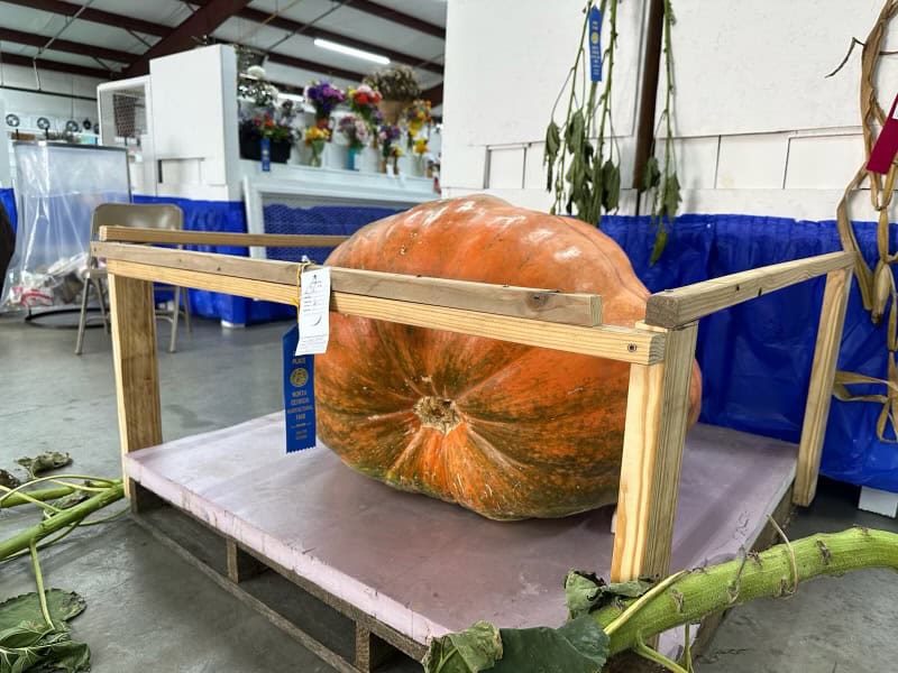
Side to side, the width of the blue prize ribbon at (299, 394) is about 0.2 ft.
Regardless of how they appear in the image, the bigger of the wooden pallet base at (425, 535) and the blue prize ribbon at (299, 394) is the wooden pallet base.
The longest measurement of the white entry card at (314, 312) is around 0.5 ft.
